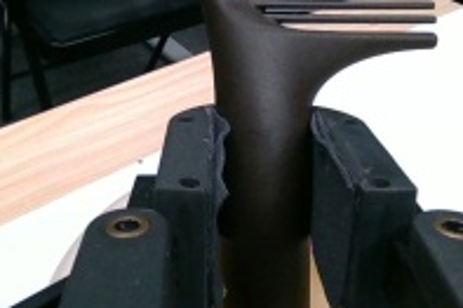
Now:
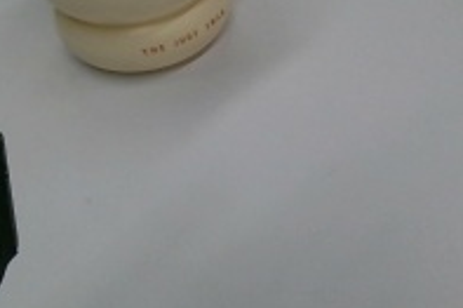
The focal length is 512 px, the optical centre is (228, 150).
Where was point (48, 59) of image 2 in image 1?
out of view
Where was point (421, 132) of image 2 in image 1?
out of view
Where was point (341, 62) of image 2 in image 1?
out of view
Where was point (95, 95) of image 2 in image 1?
out of view
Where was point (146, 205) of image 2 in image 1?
out of view
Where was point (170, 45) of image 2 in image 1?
out of view
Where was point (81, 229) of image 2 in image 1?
out of view
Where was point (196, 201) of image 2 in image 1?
out of view
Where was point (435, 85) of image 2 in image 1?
out of view
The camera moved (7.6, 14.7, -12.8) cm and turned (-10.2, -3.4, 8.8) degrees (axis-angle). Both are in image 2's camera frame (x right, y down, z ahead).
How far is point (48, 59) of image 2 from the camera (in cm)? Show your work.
In image 1: out of view, so can't triangulate
Depth ≈ 30.1 cm
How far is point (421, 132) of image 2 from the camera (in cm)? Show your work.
In image 1: out of view, so can't triangulate
Depth ≈ 24.2 cm
